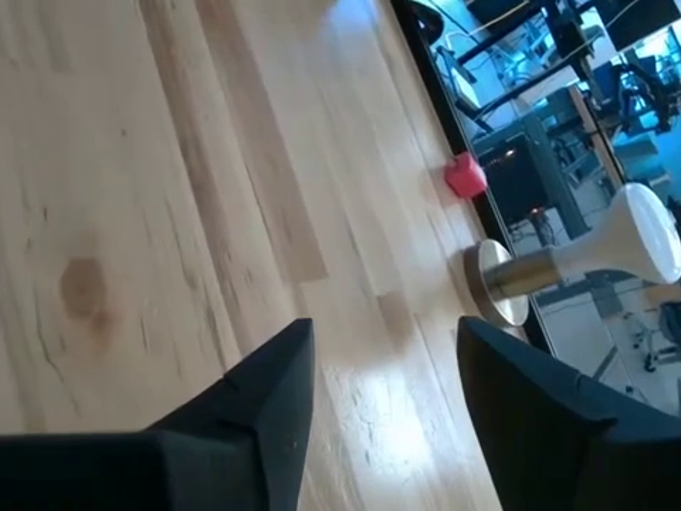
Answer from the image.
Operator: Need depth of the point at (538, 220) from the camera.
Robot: about 291.5 cm
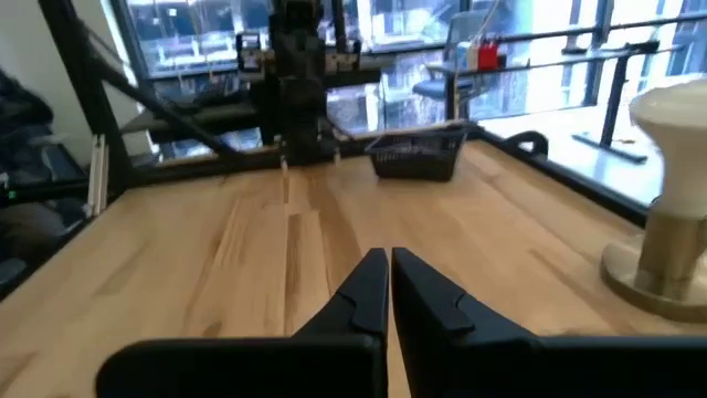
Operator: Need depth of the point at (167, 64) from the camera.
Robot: about 316.0 cm
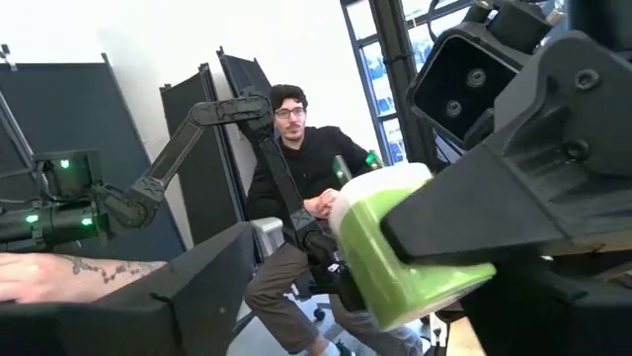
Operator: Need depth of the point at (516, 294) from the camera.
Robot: about 7.2 cm
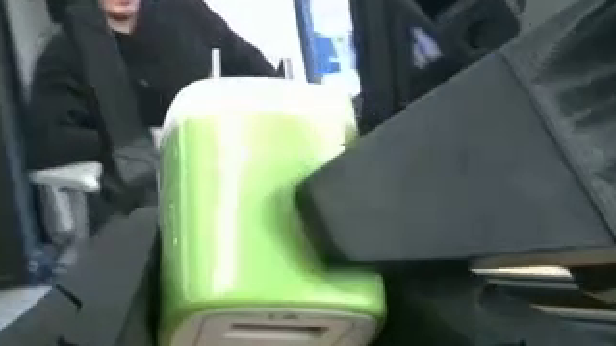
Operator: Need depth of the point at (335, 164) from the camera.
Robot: about 8.5 cm
